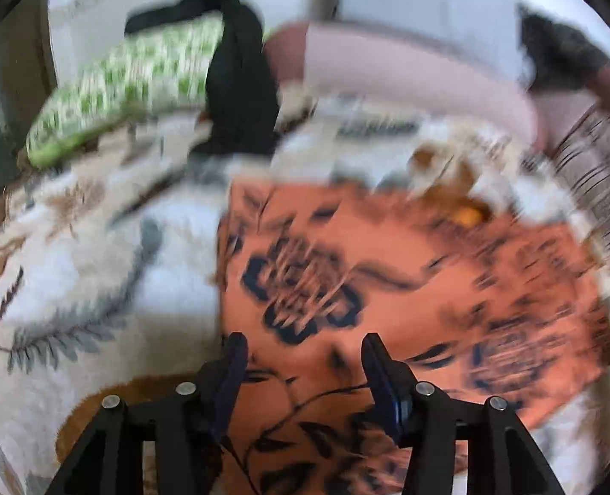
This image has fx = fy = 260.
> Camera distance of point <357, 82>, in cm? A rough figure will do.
45 cm
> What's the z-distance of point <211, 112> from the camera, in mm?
356 mm
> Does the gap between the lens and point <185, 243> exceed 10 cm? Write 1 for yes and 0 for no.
1
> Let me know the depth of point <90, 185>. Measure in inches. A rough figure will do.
12 in
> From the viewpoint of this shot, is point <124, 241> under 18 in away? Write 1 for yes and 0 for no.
1
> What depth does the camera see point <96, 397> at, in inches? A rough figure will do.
5 in
